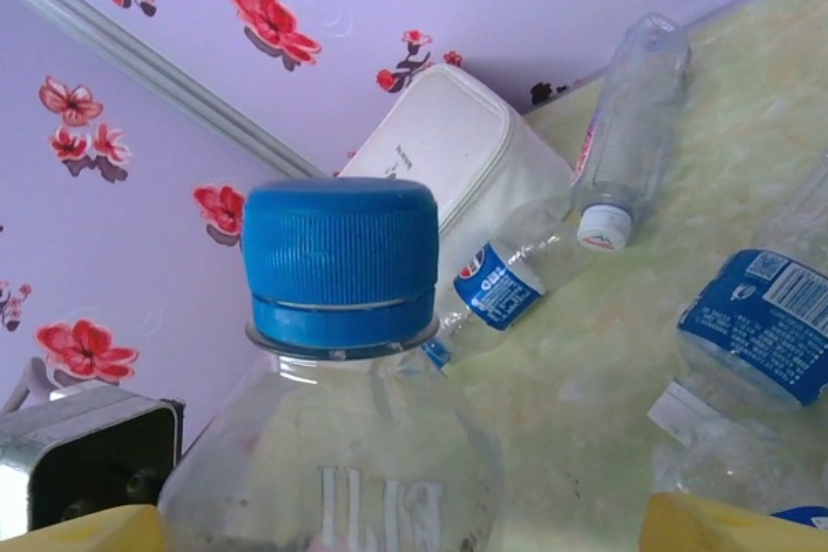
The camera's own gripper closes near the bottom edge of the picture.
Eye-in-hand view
Give the two-axis move, ignoring depth, that centers the gripper on the bottle at pixel column 630, row 135. Measure in centimeters. Format: JSON Positive means left and up. -> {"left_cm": -15.9, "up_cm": 3.2}
How far does the blue label at pixel column 490, row 288 sit from the gripper fingertips, in centimeters? Format: JSON -> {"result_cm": 30.6}
By how much should the gripper move forward to bring its tips level with the bottle at pixel column 630, row 135, in centimeters? Format: JSON -> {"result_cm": 30.7}
